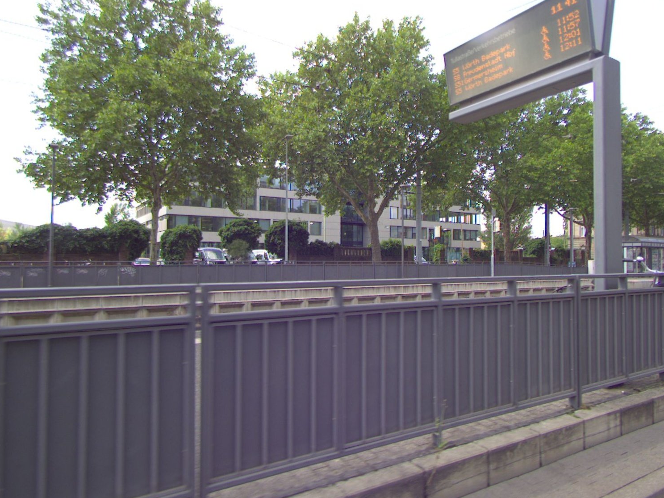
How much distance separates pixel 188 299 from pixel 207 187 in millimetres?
17690

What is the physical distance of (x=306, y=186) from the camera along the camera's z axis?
30.8m

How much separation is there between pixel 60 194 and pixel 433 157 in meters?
23.6

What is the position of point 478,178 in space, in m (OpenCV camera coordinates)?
(12.74, -5.91, 38.86)

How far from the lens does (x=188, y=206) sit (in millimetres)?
67958

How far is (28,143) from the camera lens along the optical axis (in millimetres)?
20797

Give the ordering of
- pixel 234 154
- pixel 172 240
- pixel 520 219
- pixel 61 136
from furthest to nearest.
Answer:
pixel 520 219
pixel 172 240
pixel 234 154
pixel 61 136

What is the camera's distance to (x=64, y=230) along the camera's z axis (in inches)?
1166

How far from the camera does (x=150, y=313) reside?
1175 centimetres

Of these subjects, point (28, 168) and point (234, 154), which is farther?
point (234, 154)

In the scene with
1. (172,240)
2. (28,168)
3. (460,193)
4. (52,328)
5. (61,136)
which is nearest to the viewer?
(52,328)

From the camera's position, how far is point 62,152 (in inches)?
818

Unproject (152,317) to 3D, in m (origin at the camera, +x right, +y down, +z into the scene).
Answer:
(-4.58, 1.68, 10.99)

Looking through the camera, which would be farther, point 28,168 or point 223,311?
point 28,168

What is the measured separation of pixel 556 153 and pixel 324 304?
31.8 metres

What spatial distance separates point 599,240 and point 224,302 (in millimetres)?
10640

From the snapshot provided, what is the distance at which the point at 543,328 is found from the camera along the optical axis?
316 centimetres

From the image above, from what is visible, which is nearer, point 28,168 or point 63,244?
point 28,168

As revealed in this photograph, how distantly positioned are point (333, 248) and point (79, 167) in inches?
962

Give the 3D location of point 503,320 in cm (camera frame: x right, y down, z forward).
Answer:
(112, 45, 294)

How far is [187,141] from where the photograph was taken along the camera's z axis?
19.8 m

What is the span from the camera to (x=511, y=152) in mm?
37441

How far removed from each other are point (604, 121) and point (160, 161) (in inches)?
1131
